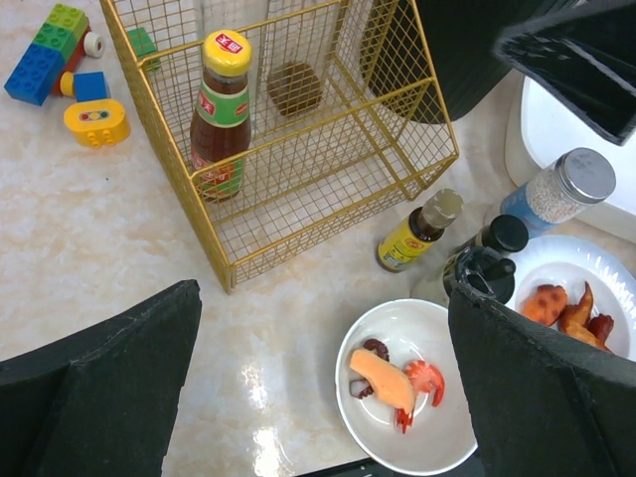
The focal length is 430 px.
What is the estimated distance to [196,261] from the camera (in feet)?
1.535

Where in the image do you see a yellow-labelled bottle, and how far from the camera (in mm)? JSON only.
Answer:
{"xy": [413, 234], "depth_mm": 412}

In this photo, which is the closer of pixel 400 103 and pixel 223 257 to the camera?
pixel 223 257

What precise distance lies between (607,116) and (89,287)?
0.455 meters

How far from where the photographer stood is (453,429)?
413mm

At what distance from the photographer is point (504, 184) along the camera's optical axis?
576 mm

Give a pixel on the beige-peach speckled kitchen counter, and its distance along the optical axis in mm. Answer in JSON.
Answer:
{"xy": [11, 239], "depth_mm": 442}

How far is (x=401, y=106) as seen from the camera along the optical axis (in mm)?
554

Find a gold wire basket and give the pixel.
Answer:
(319, 213)

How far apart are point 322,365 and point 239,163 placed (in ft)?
0.738

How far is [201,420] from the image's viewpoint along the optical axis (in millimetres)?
416

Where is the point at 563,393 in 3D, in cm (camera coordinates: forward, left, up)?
(7.7, -4.4, -2.8)

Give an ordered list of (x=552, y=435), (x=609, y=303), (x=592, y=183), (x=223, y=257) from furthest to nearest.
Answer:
(x=609, y=303)
(x=592, y=183)
(x=223, y=257)
(x=552, y=435)

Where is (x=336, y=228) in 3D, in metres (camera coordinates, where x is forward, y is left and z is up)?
(0.506, -0.021, 0.012)

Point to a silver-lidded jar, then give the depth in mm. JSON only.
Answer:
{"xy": [560, 190], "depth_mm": 422}

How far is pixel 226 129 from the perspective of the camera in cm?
34.5

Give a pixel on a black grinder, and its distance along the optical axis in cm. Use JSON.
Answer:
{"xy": [479, 269], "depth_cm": 39.7}

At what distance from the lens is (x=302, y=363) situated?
1.482 feet

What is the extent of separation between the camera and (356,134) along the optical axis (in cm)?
56.0

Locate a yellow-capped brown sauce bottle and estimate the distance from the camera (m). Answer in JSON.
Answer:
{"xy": [221, 110], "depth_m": 0.328}

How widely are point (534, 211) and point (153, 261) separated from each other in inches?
16.26

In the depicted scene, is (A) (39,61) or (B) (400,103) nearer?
(A) (39,61)

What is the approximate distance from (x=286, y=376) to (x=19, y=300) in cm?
27.7
